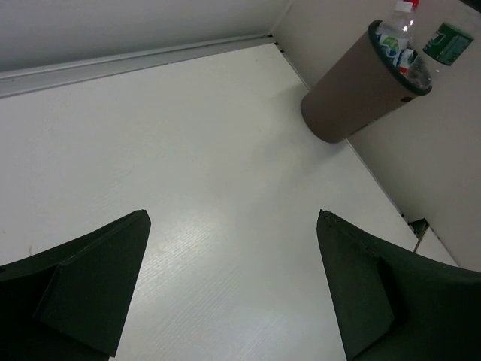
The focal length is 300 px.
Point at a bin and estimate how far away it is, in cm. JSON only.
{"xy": [363, 86], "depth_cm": 63.6}
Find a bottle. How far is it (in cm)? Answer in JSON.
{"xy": [394, 31], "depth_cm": 61.0}
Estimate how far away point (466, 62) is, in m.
0.66
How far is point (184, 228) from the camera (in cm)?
47.7
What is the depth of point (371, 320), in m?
0.09
